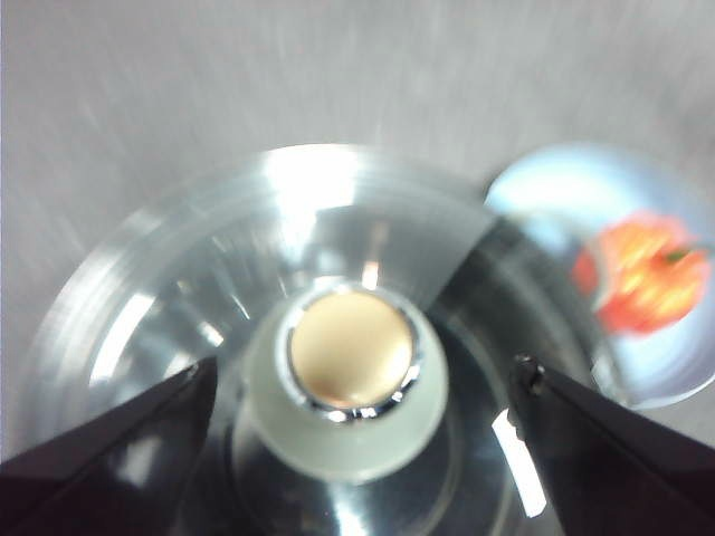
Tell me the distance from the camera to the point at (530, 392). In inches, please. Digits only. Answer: 4.8
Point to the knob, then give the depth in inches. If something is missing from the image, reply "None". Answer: (352, 381), 6.0 in
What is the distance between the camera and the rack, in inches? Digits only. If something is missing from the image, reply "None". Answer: None
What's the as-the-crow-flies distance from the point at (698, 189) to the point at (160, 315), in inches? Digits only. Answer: 17.4
